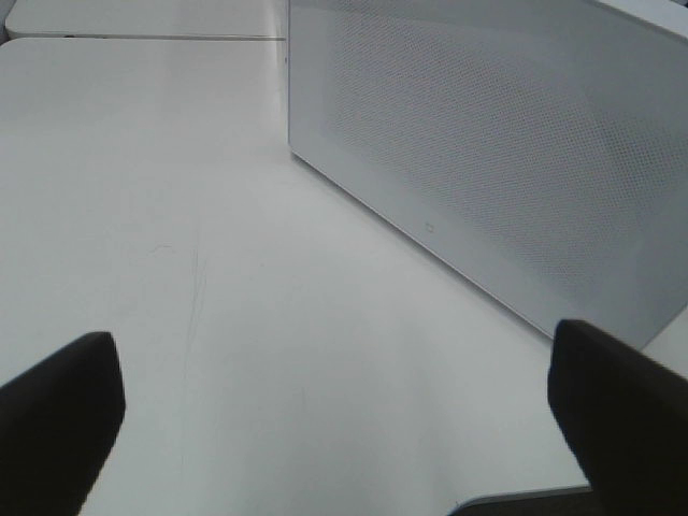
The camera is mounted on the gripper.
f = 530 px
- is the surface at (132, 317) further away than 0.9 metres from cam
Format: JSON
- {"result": false}
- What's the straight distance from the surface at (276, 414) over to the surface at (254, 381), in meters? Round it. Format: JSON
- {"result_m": 0.03}
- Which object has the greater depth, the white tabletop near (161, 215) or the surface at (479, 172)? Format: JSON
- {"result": "white tabletop near (161, 215)"}
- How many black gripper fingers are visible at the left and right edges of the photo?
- Two
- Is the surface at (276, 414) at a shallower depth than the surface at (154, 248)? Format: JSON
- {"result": true}
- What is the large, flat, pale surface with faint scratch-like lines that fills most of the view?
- A white tabletop
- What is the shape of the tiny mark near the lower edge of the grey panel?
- Roughly square
